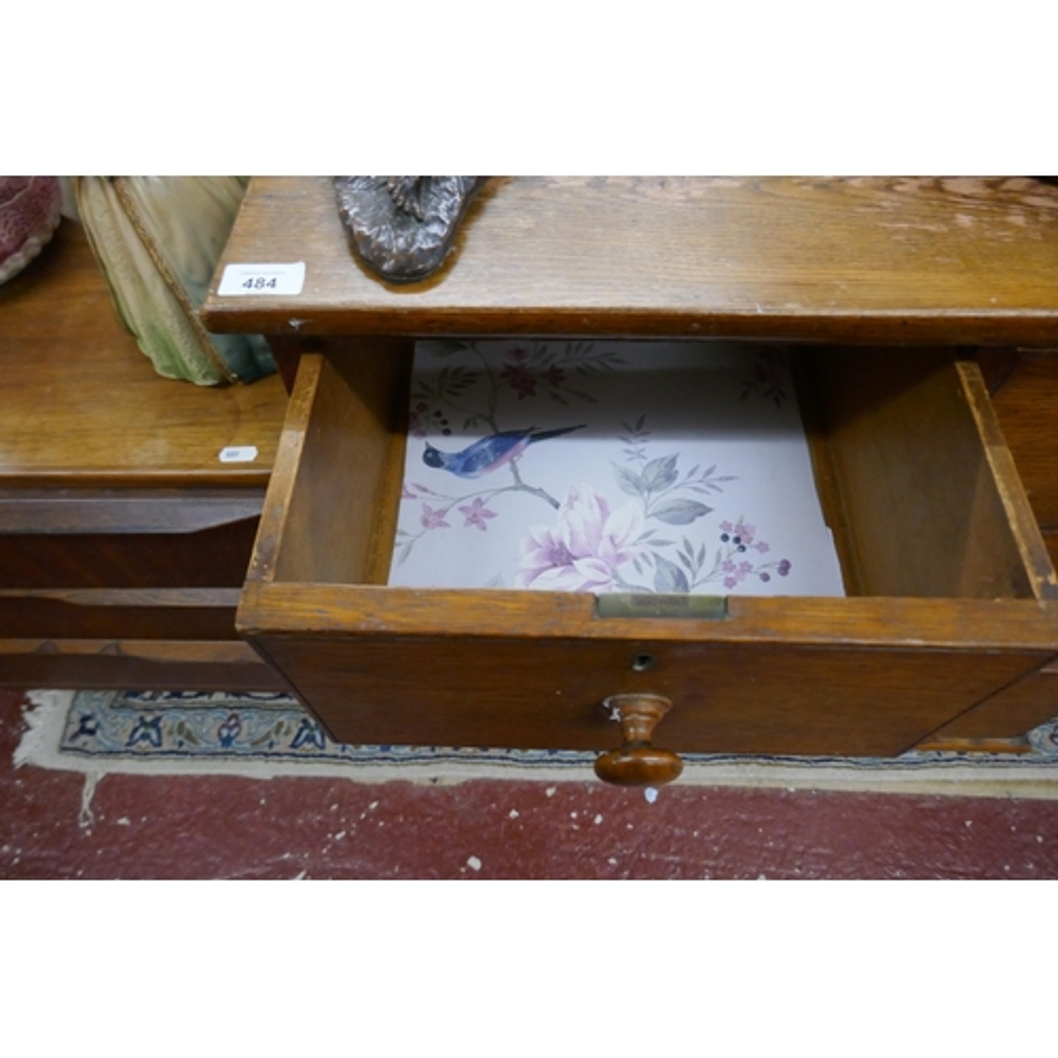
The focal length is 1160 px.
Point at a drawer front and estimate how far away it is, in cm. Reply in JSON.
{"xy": [625, 667], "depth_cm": 66.3}
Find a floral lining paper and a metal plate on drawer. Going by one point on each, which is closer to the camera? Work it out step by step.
Floral lining paper: at (610, 472), depth ≈ 89.2 cm
Metal plate on drawer: at (661, 606), depth ≈ 63.4 cm
Comparison: 63.4 < 89.2
Answer: metal plate on drawer
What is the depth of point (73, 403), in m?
0.869
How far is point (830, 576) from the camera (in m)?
0.836
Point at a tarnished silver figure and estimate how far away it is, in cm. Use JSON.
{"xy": [403, 221], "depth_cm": 70.1}
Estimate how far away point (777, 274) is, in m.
0.697
